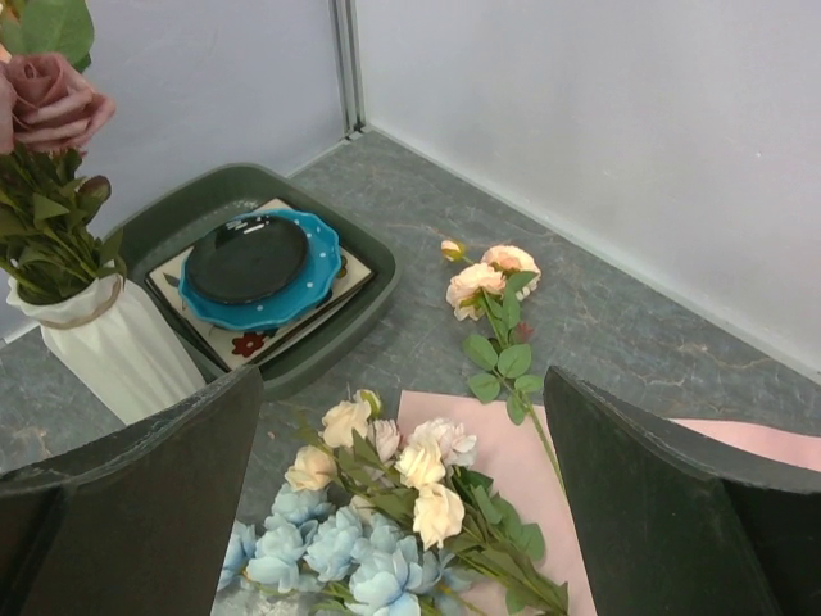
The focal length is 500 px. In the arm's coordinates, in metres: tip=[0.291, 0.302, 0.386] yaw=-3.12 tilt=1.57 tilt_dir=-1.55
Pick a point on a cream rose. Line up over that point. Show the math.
Cream rose: pixel (438, 510)
Going straight down, the gripper lands at: (410, 590)
Gap right in the image ≈ 0.023 m
Gap up in the image ≈ 0.055 m
Image right, in the arm's axes = (cos(yaw), sin(yaw)) = (cos(-3.12), sin(-3.12)) = (-1.000, -0.022)
Image up, in the arm's axes = (-sin(yaw), cos(yaw)) = (0.022, -1.000)
Move = gap right · image right + gap up · image up = 0.023 · (-1.000, -0.022) + 0.055 · (0.022, -1.000) = (-0.022, -0.056) m
Target = tip + move = (0.291, 0.302) + (-0.022, -0.056) = (0.269, 0.246) m
Length of the move = √((-0.022)² + (-0.056)²) = 0.060 m
Lined up before moving (within 0.02 m)? 0.060 ≥ 0.02, so no
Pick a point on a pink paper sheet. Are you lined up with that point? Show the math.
Pink paper sheet: pixel (511, 456)
Going straight down, the gripper lands at: (410, 590)
Gap right in the image ≈ 0.105 m
Gap up in the image ≈ 0.136 m
Image right, in the arm's axes = (cos(yaw), sin(yaw)) = (cos(-3.12), sin(-3.12)) = (-1.000, -0.022)
Image up, in the arm's axes = (-sin(yaw), cos(yaw)) = (0.022, -1.000)
Move = gap right · image right + gap up · image up = 0.105 · (-1.000, -0.022) + 0.136 · (0.022, -1.000) = (-0.102, -0.138) m
Target = tip + move = (0.291, 0.302) + (-0.102, -0.138) = (0.189, 0.164) m
Length of the move = √((-0.102)² + (-0.138)²) = 0.172 m
Lined up (within 0.02 m)? 0.172 ≥ 0.02, so no
